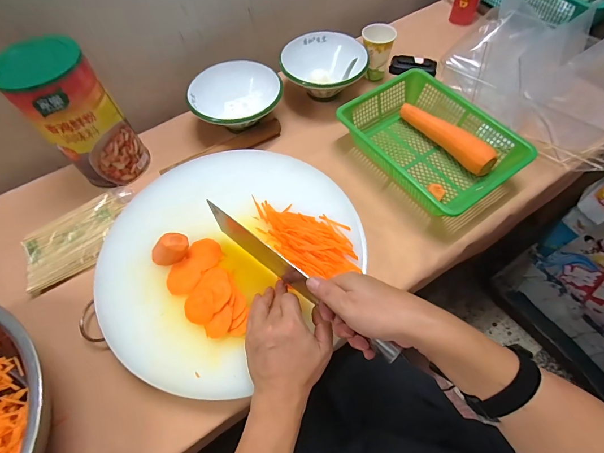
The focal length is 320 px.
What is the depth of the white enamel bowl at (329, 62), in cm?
69.7
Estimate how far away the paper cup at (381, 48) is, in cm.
71.6
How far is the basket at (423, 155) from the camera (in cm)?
60.8
